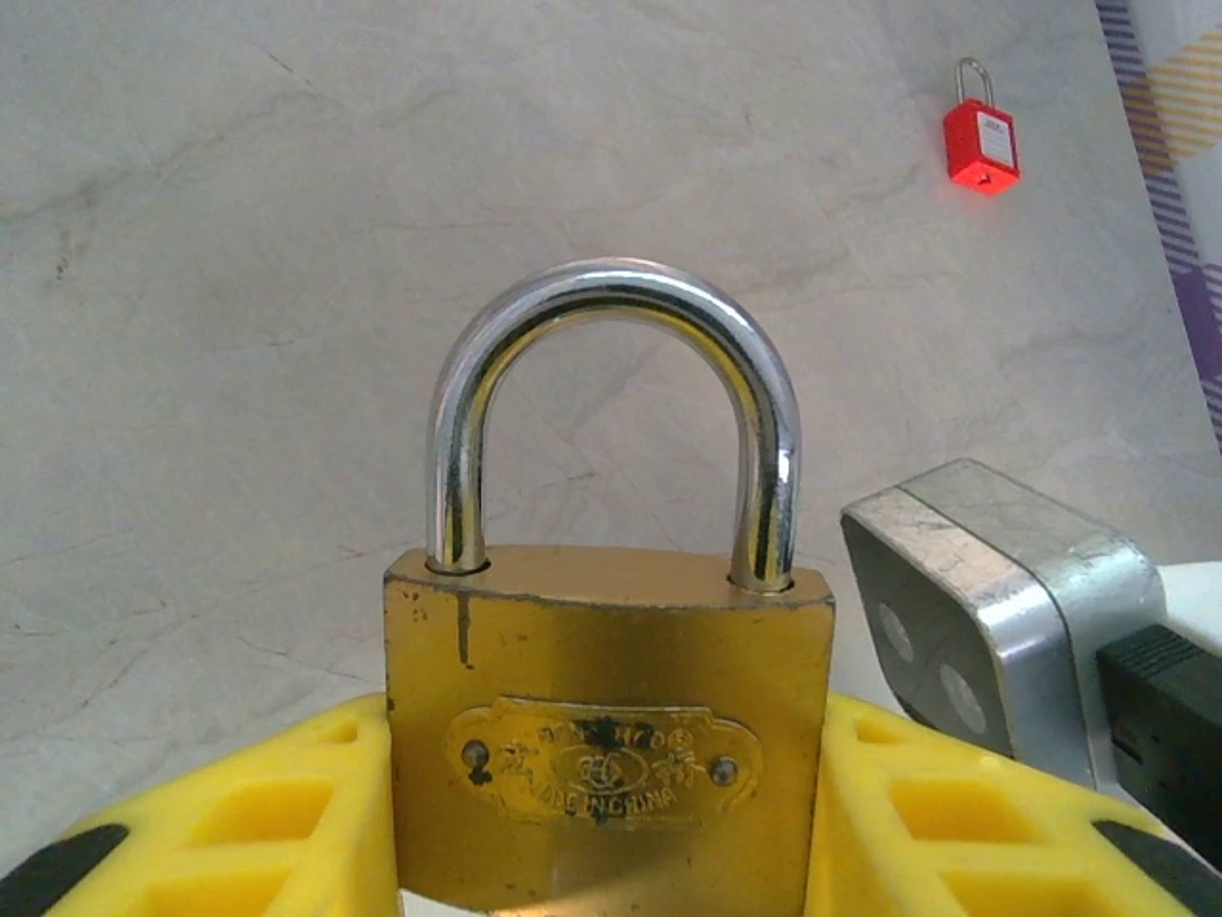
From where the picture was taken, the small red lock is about 437 mm away.
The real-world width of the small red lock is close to 42 mm.
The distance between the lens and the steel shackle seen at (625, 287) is 76 mm.
